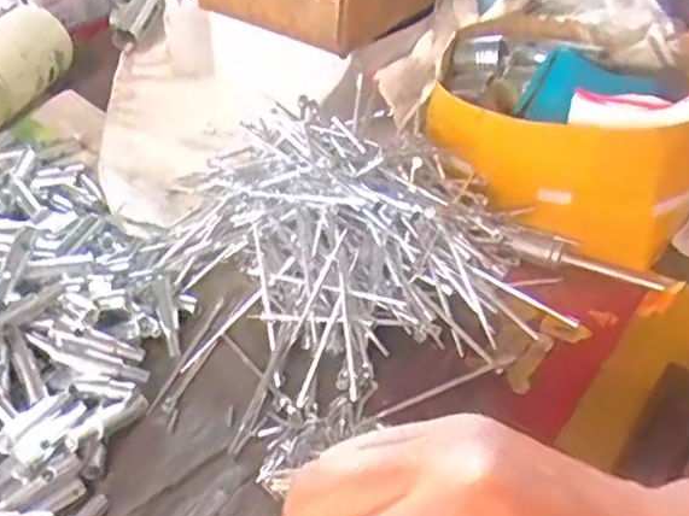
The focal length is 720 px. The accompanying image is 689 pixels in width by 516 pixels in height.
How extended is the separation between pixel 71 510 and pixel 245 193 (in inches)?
7.78

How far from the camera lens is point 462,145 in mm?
450

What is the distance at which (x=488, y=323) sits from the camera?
408mm

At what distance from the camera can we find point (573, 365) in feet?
1.28

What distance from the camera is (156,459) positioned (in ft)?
1.17

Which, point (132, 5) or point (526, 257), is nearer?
point (526, 257)

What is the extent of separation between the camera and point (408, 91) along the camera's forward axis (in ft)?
1.81

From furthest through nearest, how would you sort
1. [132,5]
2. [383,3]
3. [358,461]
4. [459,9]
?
[132,5], [459,9], [383,3], [358,461]

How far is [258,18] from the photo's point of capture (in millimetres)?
519

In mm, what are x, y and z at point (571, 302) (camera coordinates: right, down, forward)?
(131, 25, 427)

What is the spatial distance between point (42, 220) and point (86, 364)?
0.432 ft

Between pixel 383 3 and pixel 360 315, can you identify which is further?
pixel 383 3

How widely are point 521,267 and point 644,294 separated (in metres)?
0.07

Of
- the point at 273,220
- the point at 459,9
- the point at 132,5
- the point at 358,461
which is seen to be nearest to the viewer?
the point at 358,461

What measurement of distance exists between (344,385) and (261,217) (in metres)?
0.12

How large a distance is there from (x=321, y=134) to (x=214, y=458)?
0.20 metres

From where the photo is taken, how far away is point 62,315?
0.39 meters

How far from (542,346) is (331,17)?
0.827 ft

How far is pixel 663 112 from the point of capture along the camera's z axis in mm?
418

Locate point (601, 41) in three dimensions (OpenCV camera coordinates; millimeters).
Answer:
(173, -146, 496)

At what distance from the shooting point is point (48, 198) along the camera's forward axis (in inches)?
20.00

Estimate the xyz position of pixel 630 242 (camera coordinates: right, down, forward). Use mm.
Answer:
(166, -9, 433)

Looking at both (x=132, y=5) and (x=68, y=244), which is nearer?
(x=68, y=244)
